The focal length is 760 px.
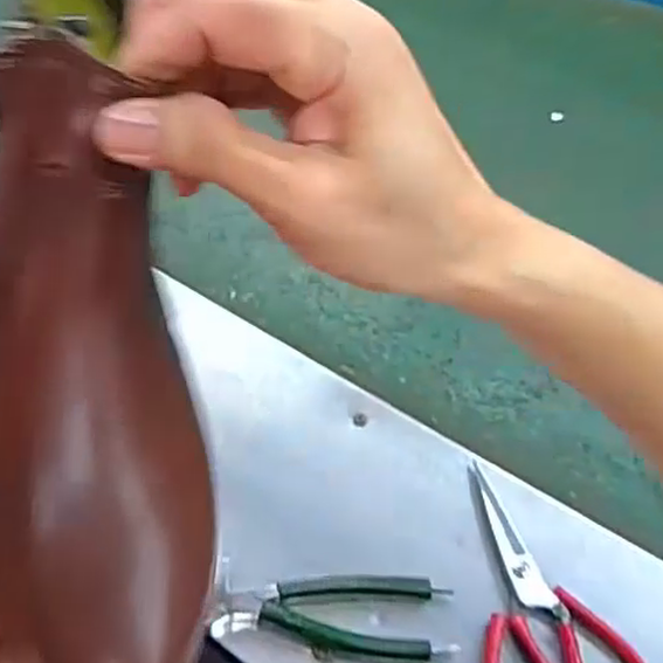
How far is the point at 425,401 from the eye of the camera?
2.252ft

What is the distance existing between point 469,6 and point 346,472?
61.3 centimetres

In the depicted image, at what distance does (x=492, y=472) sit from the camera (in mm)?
622

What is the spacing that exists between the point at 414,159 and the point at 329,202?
0.03m

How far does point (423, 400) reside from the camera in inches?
27.04

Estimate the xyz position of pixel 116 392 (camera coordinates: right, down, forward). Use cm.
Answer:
(-7.5, 2.0, 25.3)

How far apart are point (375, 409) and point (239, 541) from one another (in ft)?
0.52

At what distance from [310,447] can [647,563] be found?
0.795 feet

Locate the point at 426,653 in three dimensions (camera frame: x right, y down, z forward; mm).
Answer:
(55, 211, 541)

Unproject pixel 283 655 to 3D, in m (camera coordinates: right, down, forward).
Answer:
(-0.038, 0.214, 0.527)

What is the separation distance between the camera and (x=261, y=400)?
0.64 metres

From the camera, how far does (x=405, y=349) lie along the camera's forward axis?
727 mm

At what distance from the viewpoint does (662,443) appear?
1.029ft

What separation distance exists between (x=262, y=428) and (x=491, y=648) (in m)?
0.22

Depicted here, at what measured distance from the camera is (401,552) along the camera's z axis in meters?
0.58

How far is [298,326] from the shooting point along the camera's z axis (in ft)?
2.39

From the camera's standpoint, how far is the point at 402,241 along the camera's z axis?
21.3cm

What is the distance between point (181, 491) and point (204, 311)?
0.42 m
